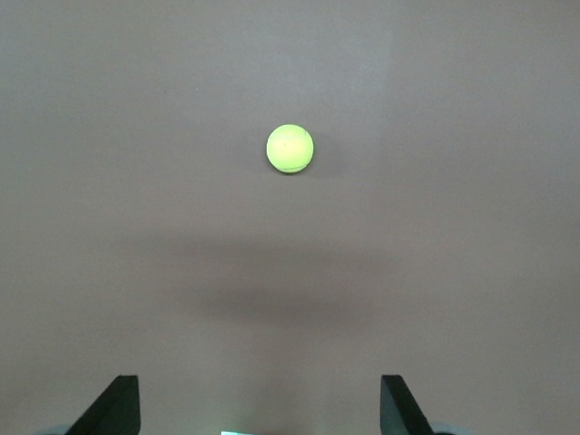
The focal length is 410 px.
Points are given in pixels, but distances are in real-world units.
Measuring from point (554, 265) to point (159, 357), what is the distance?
2.127ft

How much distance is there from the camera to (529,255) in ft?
2.07

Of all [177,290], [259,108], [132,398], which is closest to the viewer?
[132,398]

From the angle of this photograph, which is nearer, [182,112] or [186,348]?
[182,112]

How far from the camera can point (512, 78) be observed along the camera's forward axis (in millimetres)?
584

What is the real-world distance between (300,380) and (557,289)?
0.44m

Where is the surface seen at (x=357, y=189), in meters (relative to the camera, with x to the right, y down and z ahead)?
(0.100, -0.041, 0.617)

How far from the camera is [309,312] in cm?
65.4

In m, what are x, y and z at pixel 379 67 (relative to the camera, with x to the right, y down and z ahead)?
(0.126, -0.212, 0.583)

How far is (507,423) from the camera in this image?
0.69 m

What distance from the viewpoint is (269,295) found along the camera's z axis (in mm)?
649

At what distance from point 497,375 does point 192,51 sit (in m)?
0.70

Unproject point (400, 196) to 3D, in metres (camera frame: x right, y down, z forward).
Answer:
(0.166, -0.031, 0.617)

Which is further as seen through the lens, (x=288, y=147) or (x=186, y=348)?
(x=186, y=348)

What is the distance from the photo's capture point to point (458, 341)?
2.166ft

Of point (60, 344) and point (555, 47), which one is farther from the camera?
point (60, 344)

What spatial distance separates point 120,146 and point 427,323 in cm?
54.9

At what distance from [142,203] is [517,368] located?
660 millimetres

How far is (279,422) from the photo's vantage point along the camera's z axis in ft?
2.27

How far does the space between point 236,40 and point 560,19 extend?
448 mm

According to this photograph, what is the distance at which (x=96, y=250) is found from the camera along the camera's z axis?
0.64 metres

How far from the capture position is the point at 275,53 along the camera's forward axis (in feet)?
1.91

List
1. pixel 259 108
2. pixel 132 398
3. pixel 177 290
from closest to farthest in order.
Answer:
pixel 132 398 → pixel 259 108 → pixel 177 290
